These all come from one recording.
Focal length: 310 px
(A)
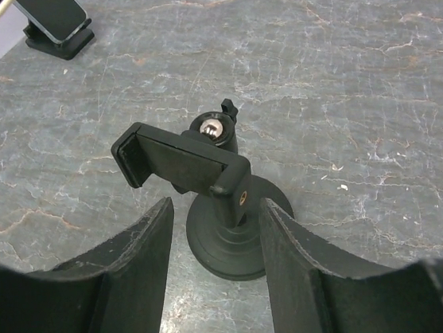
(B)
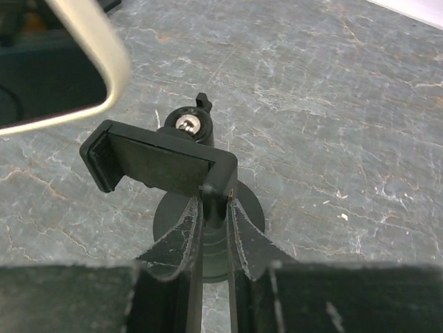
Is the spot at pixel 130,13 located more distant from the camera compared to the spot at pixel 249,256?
yes

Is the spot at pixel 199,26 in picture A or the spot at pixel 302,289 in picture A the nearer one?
spot at pixel 302,289 in picture A

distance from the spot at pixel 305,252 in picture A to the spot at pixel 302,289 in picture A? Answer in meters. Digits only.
0.011

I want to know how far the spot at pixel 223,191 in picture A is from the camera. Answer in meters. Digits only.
0.140

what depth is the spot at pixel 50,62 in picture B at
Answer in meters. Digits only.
0.082

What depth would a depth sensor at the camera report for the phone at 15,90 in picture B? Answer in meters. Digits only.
0.092

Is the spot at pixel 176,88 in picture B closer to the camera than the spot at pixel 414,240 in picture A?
no

